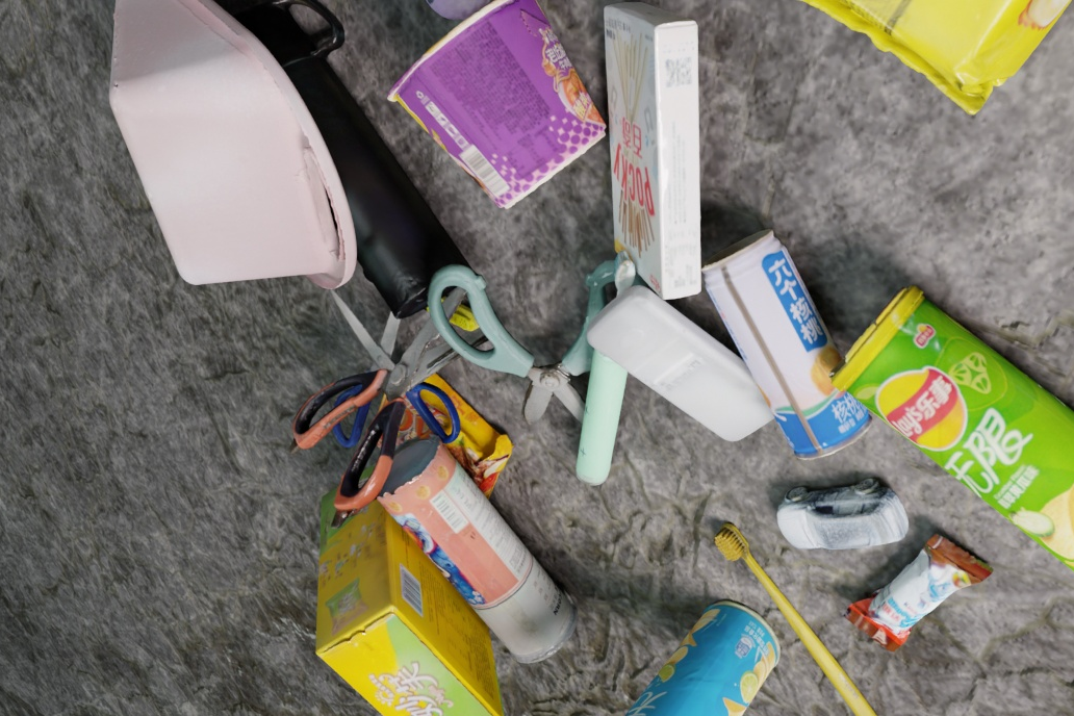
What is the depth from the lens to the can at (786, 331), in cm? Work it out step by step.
Edge pixels: (732, 245), (837, 450)
Actual size parallel to the image plane ~ 14.1 cm
Apparent size = sqrt((837 - 732)**2 + (450 - 245)**2) = 230 px
Focal length ~ 950 px
Depth = focal length * actual size / apparent size = 950 * 14.1 / 230 = 58.2 cm
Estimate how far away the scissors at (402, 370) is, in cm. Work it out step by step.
Edge pixels: (449, 295), (448, 443)
Actual size parallel to the image plane ~ 12.4 cm
Apparent size = sqrt((449 - 448)**2 + (443 - 295)**2) = 148 px
Depth = focal length * actual size / apparent size = 950 * 12.4 / 148 = 79.6 cm
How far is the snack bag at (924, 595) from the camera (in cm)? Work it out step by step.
Edge pixels: (869, 636), (969, 551)
Actual size parallel to the image plane ~ 8.7 cm
Apparent size = sqrt((969 - 869)**2 + (636 - 551)**2) = 131 px
Depth = focal length * actual size / apparent size = 950 * 8.7 / 131 = 63.1 cm
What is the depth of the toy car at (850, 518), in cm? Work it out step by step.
Edge pixels: (777, 525), (905, 508)
Actual size parallel to the image plane ~ 8.5 cm
Apparent size = sqrt((905 - 777)**2 + (525 - 508)**2) = 129 px
Depth = focal length * actual size / apparent size = 950 * 8.5 / 129 = 62.6 cm
